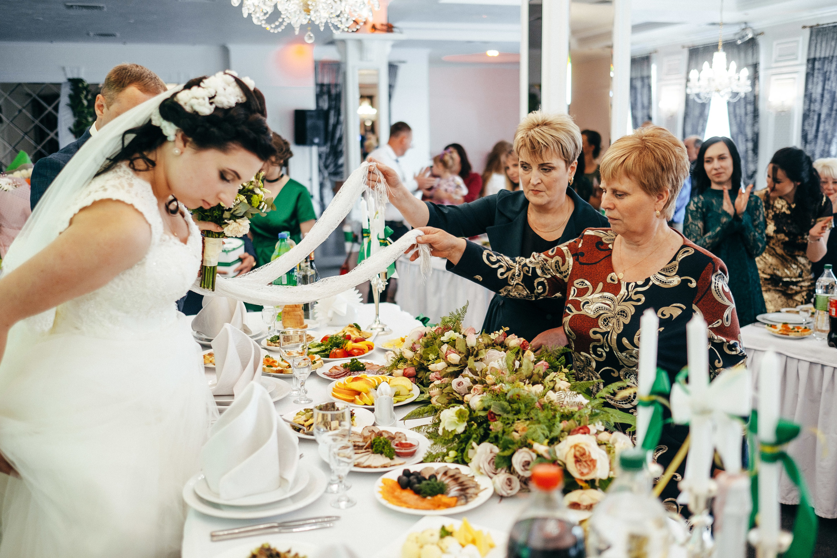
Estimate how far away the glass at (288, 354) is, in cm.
231.7
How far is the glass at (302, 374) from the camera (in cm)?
225.6
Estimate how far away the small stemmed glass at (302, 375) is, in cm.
225.6
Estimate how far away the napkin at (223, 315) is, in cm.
295.0
